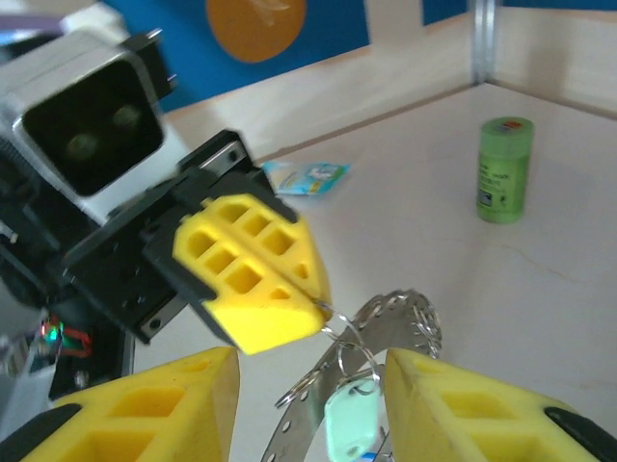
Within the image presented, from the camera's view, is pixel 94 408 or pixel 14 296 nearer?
pixel 94 408

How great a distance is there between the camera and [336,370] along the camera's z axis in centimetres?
13.6

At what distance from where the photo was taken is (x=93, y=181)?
13.6 cm

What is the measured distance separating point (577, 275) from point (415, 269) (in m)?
0.147

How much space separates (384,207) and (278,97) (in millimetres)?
328

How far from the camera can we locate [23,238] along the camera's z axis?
26.3cm

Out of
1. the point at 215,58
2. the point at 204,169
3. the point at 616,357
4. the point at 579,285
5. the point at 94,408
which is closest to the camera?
the point at 94,408

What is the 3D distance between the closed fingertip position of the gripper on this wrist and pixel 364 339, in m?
0.053

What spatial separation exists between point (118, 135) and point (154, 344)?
0.327 meters

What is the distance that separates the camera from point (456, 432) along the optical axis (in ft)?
0.187

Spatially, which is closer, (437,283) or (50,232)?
(50,232)

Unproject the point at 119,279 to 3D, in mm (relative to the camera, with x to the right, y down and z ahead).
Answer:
(-78, 20, 158)

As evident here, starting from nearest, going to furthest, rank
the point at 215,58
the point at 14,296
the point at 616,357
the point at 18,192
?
the point at 18,192 → the point at 616,357 → the point at 14,296 → the point at 215,58

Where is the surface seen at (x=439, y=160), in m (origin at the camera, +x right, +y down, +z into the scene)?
(0.199, -0.106, 0.566)

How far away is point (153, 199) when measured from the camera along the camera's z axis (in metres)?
0.161

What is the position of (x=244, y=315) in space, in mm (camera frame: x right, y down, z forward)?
(-21, 29, 128)

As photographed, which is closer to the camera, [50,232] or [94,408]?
[94,408]

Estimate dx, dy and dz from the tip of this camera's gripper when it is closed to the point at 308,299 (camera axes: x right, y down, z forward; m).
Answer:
(-0.001, -0.010, 0.035)

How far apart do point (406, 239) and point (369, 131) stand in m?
0.325

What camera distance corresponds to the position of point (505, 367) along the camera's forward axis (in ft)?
0.977

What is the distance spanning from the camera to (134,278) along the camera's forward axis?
16.2cm

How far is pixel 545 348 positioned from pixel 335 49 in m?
0.586

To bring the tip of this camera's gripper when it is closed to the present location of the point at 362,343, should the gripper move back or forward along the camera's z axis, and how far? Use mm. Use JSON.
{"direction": "forward", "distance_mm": 45}

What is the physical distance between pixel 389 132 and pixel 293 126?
185 mm

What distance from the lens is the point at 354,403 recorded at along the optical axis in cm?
14.1

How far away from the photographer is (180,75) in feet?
2.040

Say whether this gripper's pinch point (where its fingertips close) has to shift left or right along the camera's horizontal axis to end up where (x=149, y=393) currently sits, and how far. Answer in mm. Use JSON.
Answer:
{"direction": "left", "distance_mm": 31}
